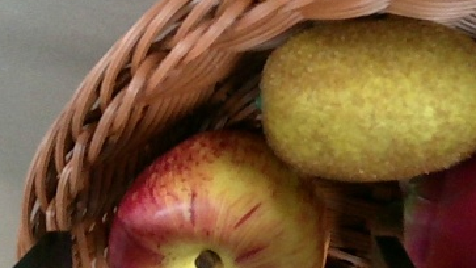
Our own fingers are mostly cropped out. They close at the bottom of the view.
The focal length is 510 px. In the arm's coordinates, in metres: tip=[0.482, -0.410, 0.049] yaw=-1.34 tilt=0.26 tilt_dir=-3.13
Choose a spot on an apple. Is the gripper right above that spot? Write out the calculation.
Apple: at (219, 241)
Going straight down, the gripper lands at: (222, 265)
Offset right in the picture ≈ 0.002 m
Offset up in the picture ≈ 0.021 m
Picture right, in the arm's axes = (cos(yaw), sin(yaw)) = (cos(-1.34), sin(-1.34)) = (0.229, -0.973)
Picture up, in the arm's axes = (-sin(yaw), cos(yaw)) = (0.973, 0.229)
Move = offset right × picture right + offset up × picture up = 0.002 × (0.229, -0.973) + 0.021 × (0.973, 0.229) = (0.021, 0.003) m
Goal = tip + move = (0.482, -0.410) + (0.021, 0.003) = (0.503, -0.407) m
Length of the move = √(0.021² + 0.003²) = 0.021 m
Lined up (within 0.02 m)? 0.021 ≥ 0.02, so no
